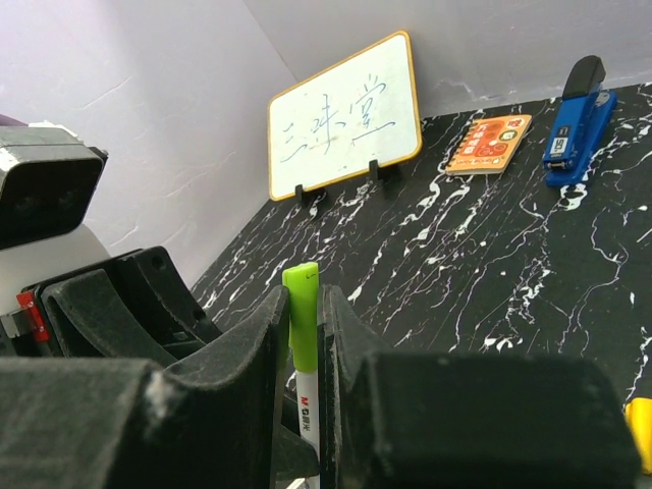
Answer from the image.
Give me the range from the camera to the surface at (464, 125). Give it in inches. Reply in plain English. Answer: The surface at (464, 125) is at a depth of 23.5 inches.
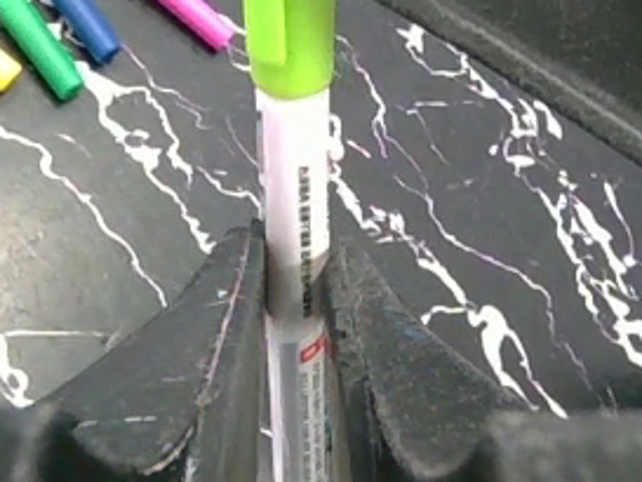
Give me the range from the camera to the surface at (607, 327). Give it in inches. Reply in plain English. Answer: The surface at (607, 327) is at a depth of 16.5 inches.
